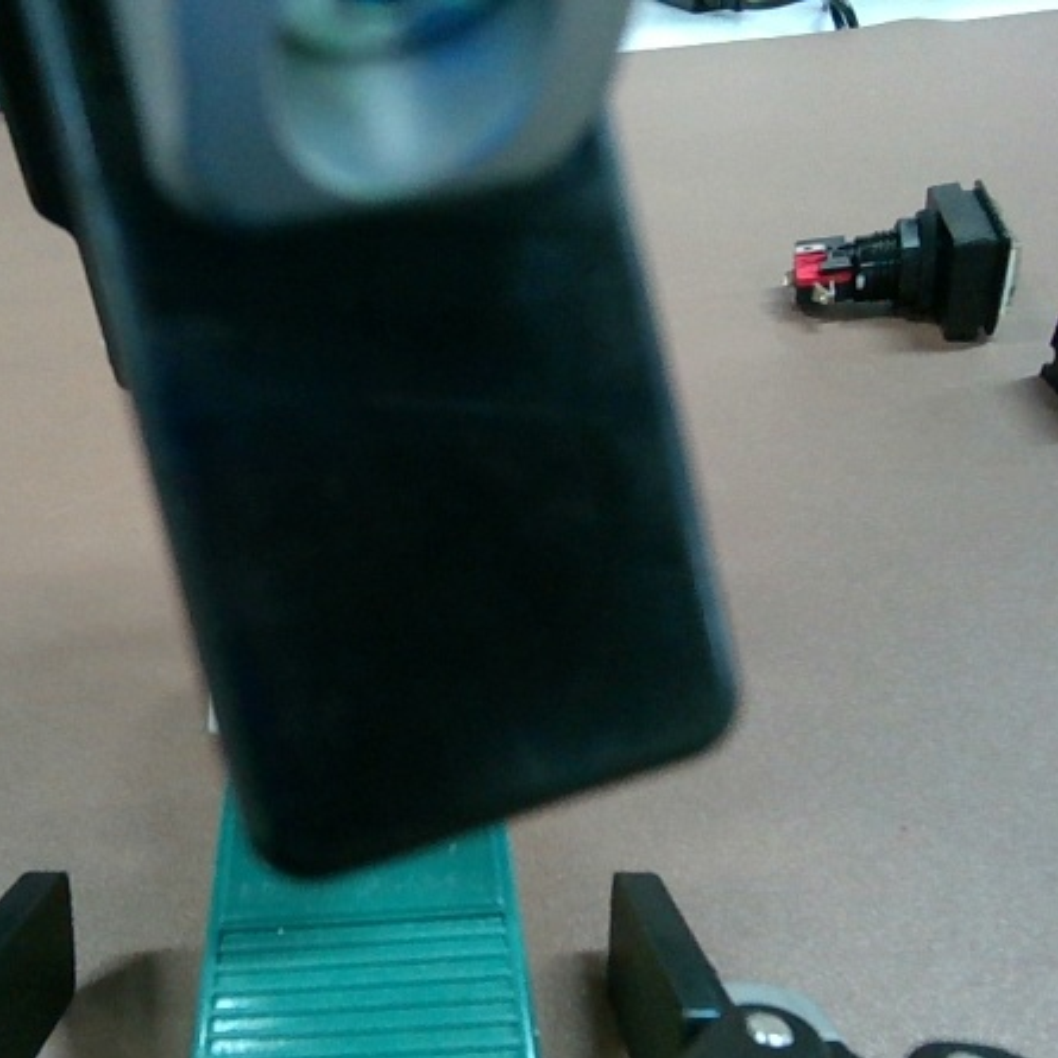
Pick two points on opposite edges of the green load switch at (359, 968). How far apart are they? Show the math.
Real span ≈ 4.1 cm
Opposite edges: (203, 968), (526, 968)
Span in the image = 526 − 203 = 323 px
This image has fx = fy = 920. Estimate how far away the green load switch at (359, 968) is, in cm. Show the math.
Distance = focal length × real span ÷ span in the image = 920 × 4.1 ÷ 323 = 11.7 cm
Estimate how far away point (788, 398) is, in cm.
27.4
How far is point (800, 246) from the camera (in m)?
0.311
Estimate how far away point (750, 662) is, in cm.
19.7
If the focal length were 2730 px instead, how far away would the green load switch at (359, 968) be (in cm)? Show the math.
Distance = focal length × real span ÷ span in the image = 2730 × 4.1 ÷ 323 = 34.7 cm
